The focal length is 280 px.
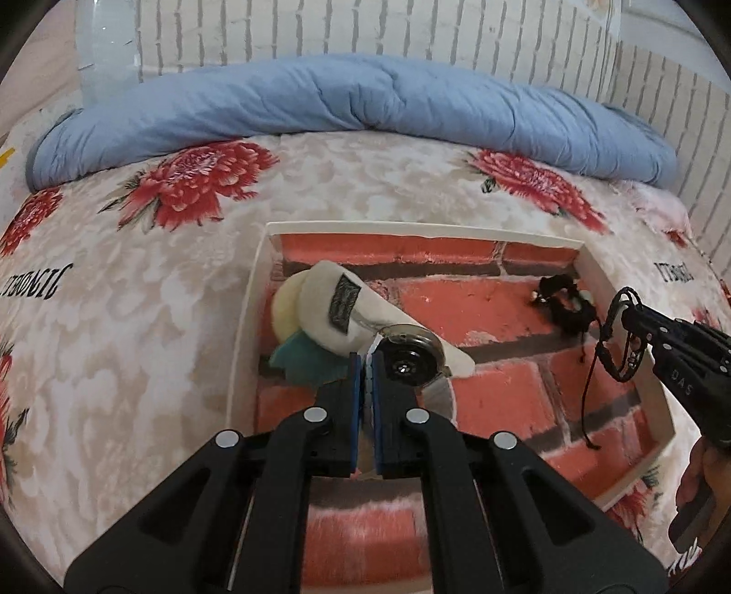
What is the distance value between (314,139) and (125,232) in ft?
1.093

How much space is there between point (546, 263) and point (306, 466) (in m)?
0.299

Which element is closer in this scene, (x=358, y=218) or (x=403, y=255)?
(x=403, y=255)

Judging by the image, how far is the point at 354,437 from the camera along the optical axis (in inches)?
2.82

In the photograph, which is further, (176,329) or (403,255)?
(403,255)

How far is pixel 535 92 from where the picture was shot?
1.605 ft

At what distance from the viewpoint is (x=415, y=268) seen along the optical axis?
23.2cm

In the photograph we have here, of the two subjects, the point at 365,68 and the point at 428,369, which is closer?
the point at 428,369

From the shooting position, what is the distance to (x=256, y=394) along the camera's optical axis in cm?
15.1

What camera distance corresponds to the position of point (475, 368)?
17.7 cm

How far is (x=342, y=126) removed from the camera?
45.3 centimetres

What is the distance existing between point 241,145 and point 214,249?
0.274 metres

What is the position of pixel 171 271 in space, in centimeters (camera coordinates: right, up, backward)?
(-17.5, 1.8, -21.0)

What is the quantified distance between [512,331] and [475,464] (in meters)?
0.161

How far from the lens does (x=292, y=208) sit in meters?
0.283

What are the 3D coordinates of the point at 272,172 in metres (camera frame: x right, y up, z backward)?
(-0.125, 0.159, -0.343)

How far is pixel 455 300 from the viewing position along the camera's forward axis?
0.703 ft

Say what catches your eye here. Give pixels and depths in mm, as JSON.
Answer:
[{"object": "brick-print shallow white tray", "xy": [590, 261], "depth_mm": 239}]
